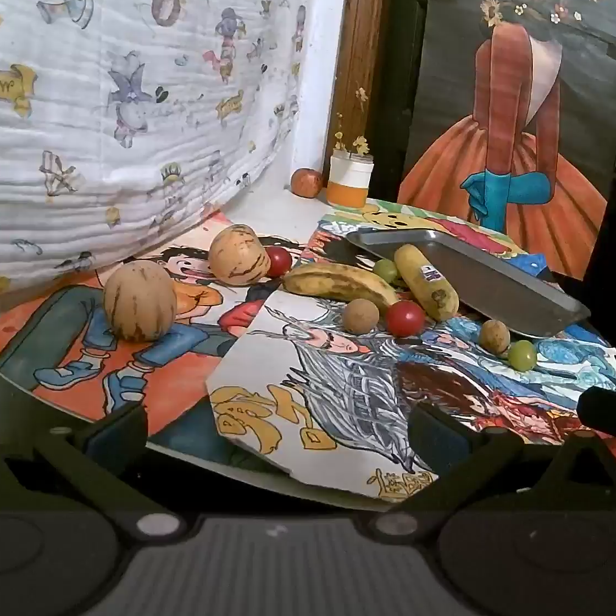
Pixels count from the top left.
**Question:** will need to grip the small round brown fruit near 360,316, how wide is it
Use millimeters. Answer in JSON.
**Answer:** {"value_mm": 27}

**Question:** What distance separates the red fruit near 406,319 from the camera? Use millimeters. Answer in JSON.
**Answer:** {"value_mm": 305}

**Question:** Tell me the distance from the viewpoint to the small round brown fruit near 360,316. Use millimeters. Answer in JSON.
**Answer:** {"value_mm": 299}

